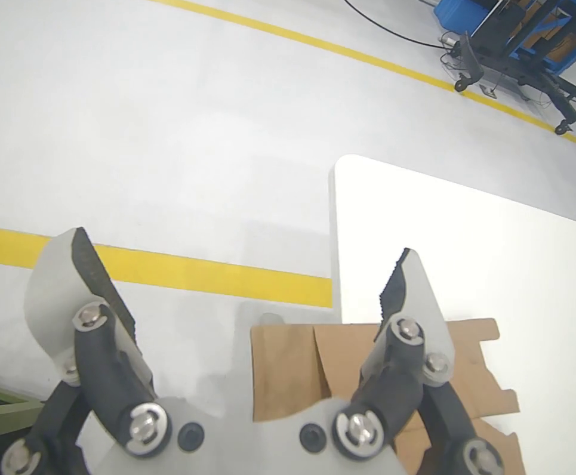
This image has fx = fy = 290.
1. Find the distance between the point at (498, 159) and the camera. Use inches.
About 67.4 inches
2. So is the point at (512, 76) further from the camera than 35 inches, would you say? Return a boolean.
True
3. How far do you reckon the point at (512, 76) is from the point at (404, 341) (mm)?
About 2863 millimetres
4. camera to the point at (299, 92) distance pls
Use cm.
About 138.9 centimetres
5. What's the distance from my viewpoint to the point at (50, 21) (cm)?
About 106.1 centimetres
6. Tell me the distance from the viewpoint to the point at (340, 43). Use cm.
About 174.4 centimetres
